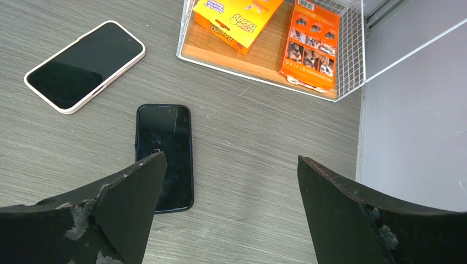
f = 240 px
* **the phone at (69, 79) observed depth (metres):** 0.321
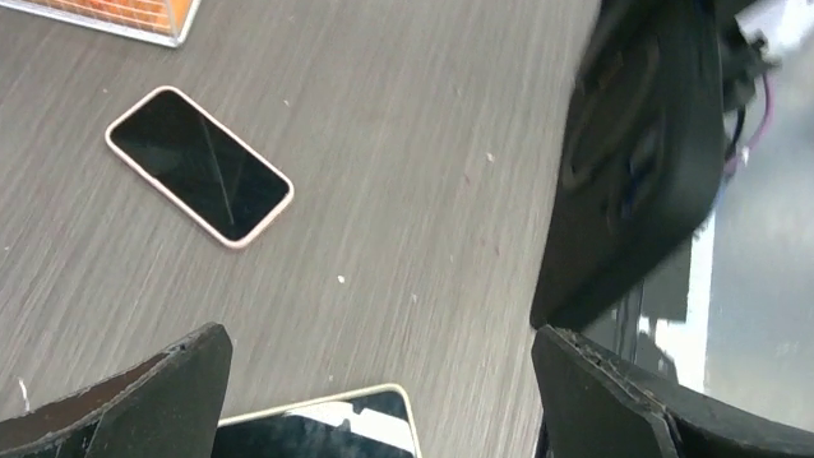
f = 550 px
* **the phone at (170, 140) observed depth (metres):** 0.457
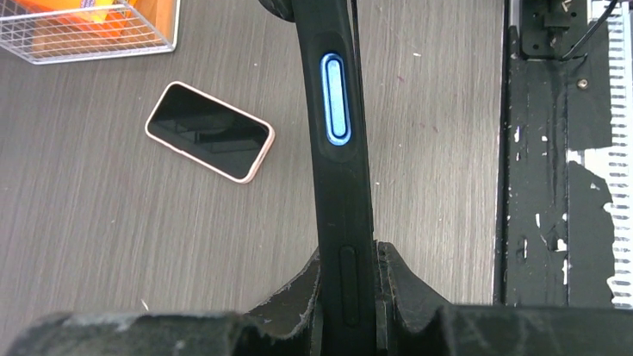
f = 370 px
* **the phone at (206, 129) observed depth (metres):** 0.435
